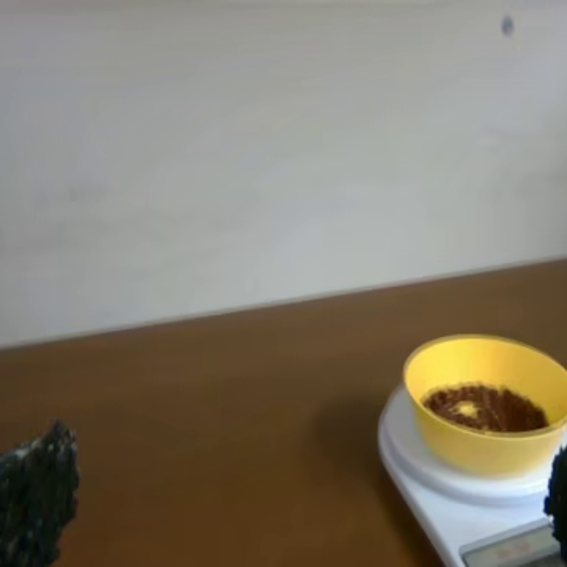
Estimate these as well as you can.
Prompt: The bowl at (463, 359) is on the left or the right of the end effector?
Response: right

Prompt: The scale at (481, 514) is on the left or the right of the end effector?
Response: right

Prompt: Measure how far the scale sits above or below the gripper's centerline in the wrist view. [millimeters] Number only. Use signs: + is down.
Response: 208

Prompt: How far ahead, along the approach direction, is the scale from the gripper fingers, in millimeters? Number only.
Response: 161

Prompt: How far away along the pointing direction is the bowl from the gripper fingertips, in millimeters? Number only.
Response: 277

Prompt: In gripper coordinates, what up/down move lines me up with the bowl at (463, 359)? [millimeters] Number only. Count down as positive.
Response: 166

